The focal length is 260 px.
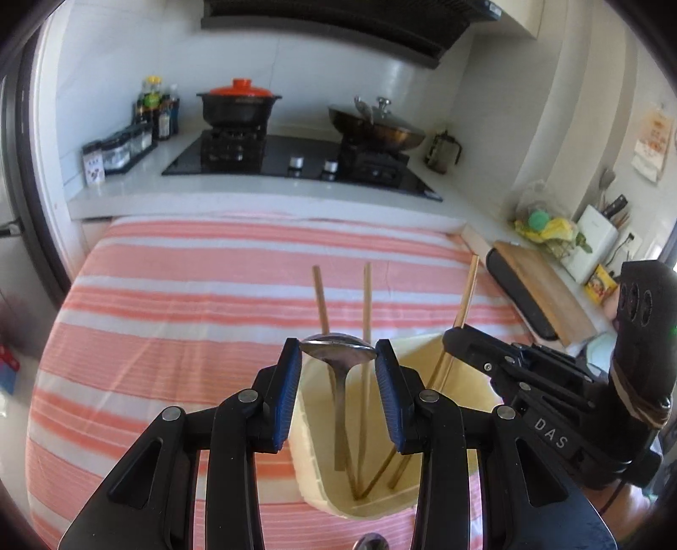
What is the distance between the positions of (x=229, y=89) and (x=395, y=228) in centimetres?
58.4

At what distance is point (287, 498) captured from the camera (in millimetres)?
185

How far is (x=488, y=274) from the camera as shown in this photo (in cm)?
56.7

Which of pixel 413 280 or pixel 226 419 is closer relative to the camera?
pixel 226 419

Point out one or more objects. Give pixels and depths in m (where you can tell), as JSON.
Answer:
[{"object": "orange lid", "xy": [242, 91], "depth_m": 0.523}, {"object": "black gas hob", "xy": [296, 163], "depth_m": 0.591}, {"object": "steel spoon", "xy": [339, 345]}, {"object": "lidded wok", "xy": [377, 127], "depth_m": 0.595}, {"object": "knife block", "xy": [597, 237]}, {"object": "white counter", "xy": [254, 191], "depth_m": 0.491}]

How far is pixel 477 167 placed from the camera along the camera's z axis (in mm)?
832

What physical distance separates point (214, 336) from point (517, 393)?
316 millimetres

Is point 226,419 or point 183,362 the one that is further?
point 183,362

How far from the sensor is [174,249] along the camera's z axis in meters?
0.390

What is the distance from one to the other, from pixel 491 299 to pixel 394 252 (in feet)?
0.786

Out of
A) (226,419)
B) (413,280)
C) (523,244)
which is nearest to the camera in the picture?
(226,419)

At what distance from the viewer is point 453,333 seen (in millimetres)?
150

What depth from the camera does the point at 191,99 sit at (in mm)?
699

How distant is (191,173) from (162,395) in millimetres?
487

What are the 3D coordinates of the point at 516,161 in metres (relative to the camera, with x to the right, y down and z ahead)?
(0.602, -0.397, 0.656)

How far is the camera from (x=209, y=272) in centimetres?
37.4

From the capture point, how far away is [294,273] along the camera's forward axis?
0.418m

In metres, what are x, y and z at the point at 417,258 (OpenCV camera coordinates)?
(0.172, -0.045, 0.535)
